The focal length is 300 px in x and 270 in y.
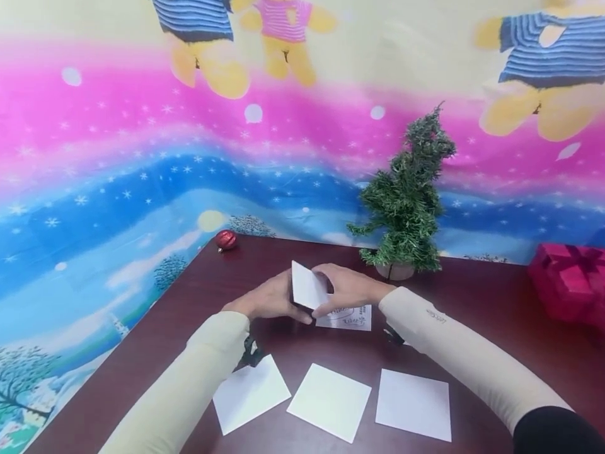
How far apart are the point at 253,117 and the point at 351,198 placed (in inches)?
11.41

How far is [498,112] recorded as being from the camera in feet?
1.57

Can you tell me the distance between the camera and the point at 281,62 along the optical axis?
541 millimetres

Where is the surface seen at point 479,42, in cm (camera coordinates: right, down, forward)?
(28.4, -33.2, 45.1)

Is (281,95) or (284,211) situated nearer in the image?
(281,95)

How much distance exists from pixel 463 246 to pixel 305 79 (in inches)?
21.67

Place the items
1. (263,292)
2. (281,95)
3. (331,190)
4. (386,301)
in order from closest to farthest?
(386,301)
(263,292)
(281,95)
(331,190)

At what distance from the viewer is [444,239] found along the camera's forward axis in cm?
71.1

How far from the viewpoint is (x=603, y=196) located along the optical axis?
0.53 metres

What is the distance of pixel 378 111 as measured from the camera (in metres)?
0.55

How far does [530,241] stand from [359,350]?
487mm

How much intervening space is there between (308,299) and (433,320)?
0.21 meters

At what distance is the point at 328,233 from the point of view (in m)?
0.77

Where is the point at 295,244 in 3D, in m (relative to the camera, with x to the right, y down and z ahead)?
(-0.018, 0.054, 0.828)

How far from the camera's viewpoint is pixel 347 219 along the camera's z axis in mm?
742

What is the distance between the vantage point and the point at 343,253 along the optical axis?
776 millimetres

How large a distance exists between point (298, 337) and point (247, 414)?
159 millimetres

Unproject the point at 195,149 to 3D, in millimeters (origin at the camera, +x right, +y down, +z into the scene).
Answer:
(-241, -195, 701)

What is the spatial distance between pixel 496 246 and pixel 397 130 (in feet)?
1.32

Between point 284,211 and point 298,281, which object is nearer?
point 298,281

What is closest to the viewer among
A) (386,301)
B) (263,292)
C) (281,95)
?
(386,301)

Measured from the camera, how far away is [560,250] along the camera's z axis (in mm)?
576

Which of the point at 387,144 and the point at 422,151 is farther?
the point at 387,144
